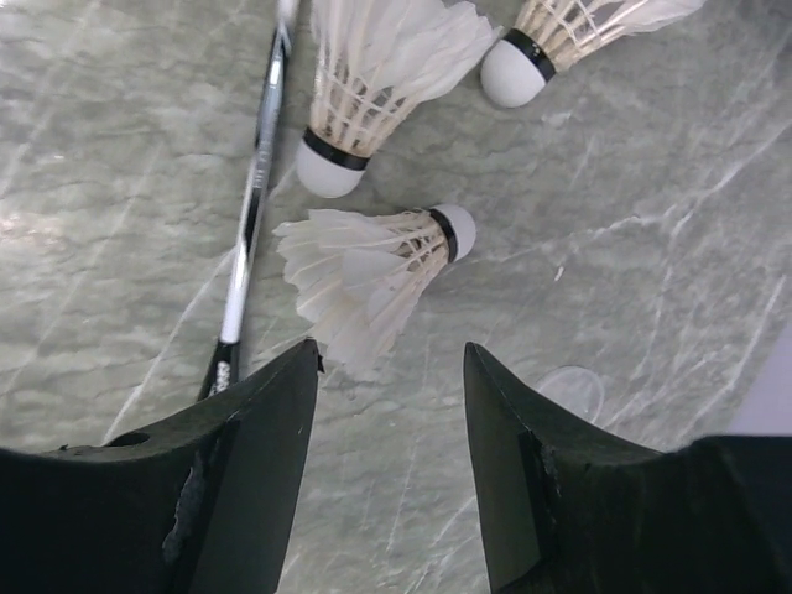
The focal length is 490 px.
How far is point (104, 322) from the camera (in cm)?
19.1
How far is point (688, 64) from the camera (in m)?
0.254
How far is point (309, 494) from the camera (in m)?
0.267
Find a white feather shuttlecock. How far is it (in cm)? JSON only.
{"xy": [359, 269], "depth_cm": 17.7}
